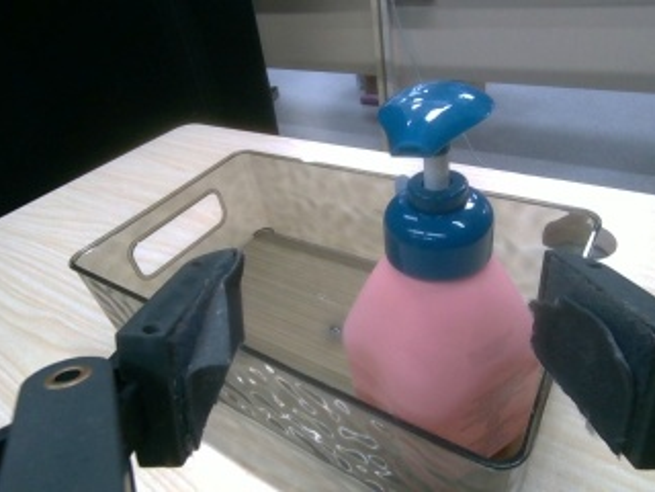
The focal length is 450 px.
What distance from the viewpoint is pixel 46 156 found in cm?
109.1

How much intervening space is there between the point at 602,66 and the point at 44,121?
1488 mm

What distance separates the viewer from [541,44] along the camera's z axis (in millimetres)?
1302

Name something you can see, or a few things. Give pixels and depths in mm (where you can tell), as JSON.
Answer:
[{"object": "bin", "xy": [168, 255]}, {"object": "pink pump bottle", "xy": [441, 347], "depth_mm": 148}]

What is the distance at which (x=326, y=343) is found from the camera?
0.28 meters

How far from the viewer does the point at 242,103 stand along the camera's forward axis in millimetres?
1497

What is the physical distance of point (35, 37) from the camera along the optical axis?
1029mm

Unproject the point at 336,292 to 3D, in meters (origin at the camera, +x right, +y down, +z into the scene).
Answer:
(0.007, 0.033, 0.320)

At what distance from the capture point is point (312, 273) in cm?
34.0

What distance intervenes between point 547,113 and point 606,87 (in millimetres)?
685

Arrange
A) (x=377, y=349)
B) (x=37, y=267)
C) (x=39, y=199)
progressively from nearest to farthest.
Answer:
1. (x=377, y=349)
2. (x=37, y=267)
3. (x=39, y=199)

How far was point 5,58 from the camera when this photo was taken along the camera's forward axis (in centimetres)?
97.6

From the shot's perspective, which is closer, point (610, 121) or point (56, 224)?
point (56, 224)

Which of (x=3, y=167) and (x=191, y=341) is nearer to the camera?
(x=191, y=341)

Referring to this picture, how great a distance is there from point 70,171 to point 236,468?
1149 millimetres

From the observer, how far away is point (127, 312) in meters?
0.26

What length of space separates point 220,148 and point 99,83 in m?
0.82

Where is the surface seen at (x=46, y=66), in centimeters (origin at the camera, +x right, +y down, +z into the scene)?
(-65.0, -41.5, 105.3)
